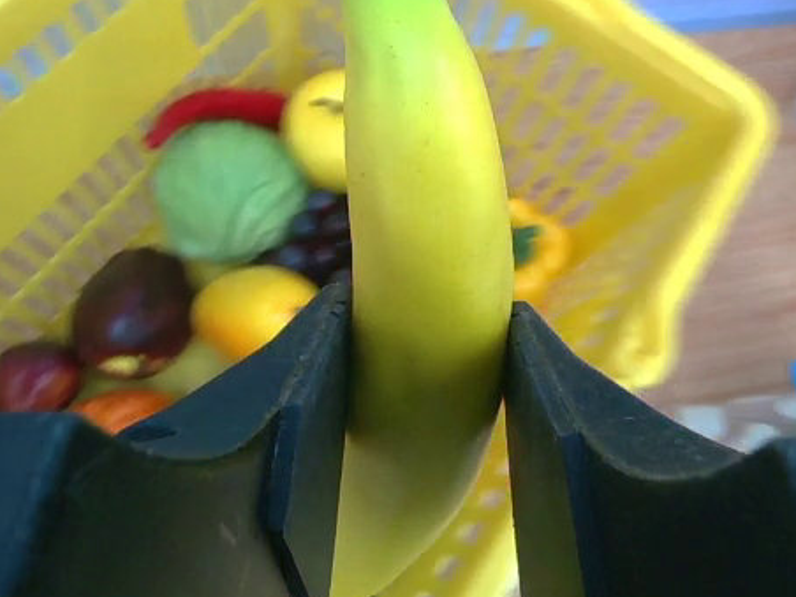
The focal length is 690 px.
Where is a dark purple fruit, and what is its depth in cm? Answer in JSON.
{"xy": [132, 330], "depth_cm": 40.3}
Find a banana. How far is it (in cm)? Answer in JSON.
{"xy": [427, 187], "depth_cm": 11.1}
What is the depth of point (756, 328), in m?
0.53
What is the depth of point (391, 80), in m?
0.11
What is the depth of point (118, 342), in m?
0.40
